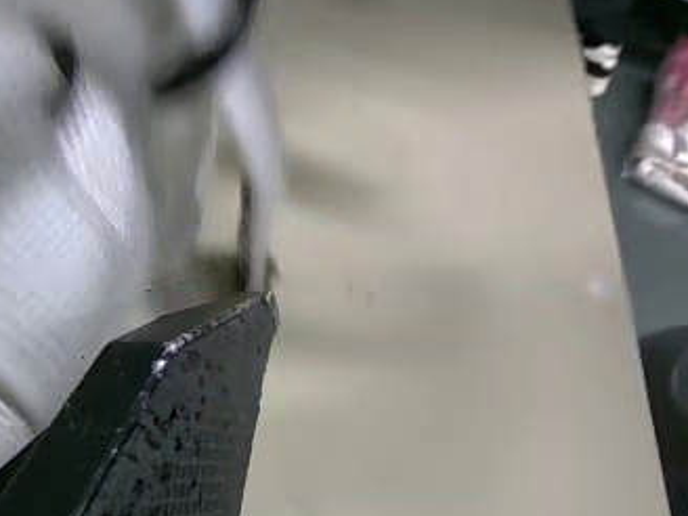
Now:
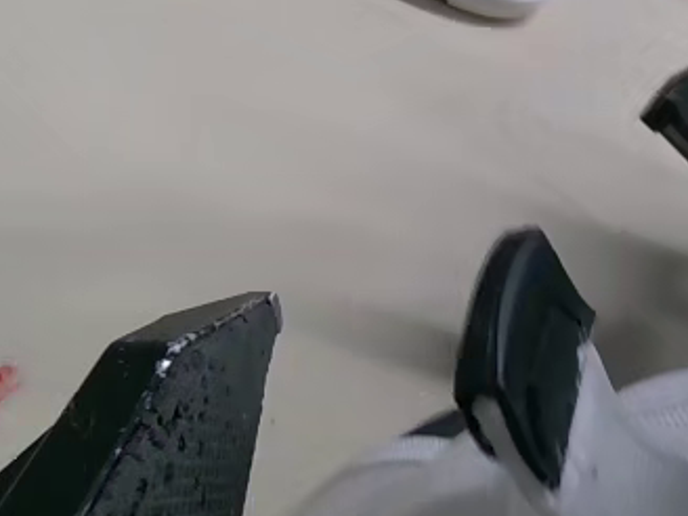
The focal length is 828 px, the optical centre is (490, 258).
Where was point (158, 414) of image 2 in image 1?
on the gripper
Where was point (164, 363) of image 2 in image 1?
on the gripper
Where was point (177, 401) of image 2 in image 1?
on the gripper
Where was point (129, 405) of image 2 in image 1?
on the gripper
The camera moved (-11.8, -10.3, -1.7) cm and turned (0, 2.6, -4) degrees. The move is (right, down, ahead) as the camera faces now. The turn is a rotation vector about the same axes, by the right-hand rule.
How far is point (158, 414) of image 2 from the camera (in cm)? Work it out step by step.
Same point in image 1: it moves with the camera, so can't triangulate
Estimated depth ≈ 7.0 cm
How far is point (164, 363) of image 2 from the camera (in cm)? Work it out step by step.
Same point in image 1: it moves with the camera, so can't triangulate
Estimated depth ≈ 7.3 cm
